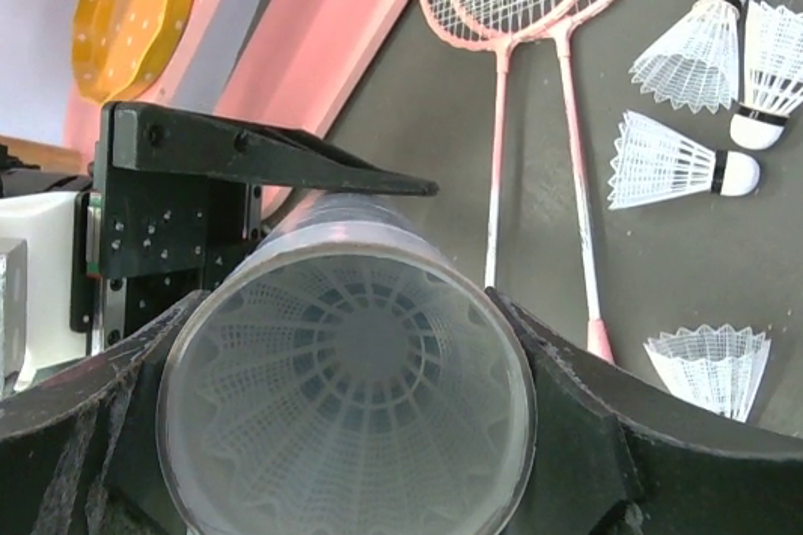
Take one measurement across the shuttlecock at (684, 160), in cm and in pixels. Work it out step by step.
Actual size ≈ 7.9 cm
Edges: (612, 160), (754, 160)
Apparent size = 754 - 612 = 142 px
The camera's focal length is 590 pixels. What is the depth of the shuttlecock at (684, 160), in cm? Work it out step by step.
Distance from the camera = focal length × actual size / apparent size = 590 × 7.9 / 142 = 32.8 cm
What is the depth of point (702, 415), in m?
0.08
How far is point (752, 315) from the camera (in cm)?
34.6
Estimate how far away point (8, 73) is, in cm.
68.2
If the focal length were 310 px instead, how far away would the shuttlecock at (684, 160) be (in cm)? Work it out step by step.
Distance from the camera = focal length × actual size / apparent size = 310 × 7.9 / 142 = 17.2 cm
